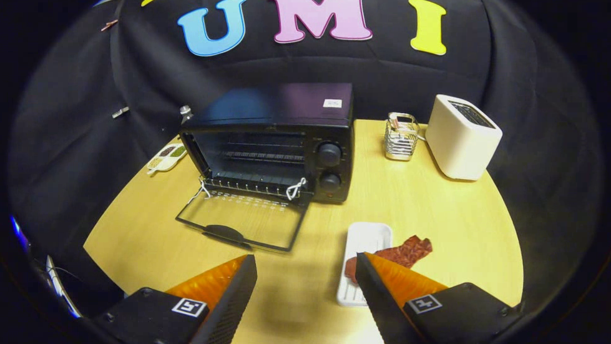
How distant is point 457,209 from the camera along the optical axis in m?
0.332

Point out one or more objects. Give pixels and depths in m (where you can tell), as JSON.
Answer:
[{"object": "white pop-up toaster", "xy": [463, 136], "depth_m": 0.321}, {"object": "black toaster oven", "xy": [273, 142], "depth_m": 0.490}, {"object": "small white tray", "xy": [364, 242], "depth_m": 0.305}, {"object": "small wire holder", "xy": [401, 137]}]

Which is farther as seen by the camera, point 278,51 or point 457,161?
point 278,51

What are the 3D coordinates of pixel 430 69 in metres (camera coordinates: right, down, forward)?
(0.481, -0.453, 0.579)

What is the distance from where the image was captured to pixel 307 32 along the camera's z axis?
56.6cm

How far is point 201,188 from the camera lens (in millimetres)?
462

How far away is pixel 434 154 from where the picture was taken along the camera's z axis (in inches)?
18.18

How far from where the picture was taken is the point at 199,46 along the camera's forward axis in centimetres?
61.1

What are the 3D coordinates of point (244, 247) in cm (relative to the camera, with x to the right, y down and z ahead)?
(-11.1, 15.9, 34.1)

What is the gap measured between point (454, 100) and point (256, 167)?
1.849 feet

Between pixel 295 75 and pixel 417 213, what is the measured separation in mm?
671

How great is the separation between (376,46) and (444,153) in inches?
19.59

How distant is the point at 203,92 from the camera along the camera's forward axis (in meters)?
0.779

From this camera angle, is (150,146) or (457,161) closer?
(457,161)

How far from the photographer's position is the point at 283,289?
0.898ft

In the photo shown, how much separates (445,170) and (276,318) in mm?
483

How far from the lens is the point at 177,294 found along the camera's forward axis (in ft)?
0.234

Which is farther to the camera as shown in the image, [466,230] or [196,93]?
[196,93]
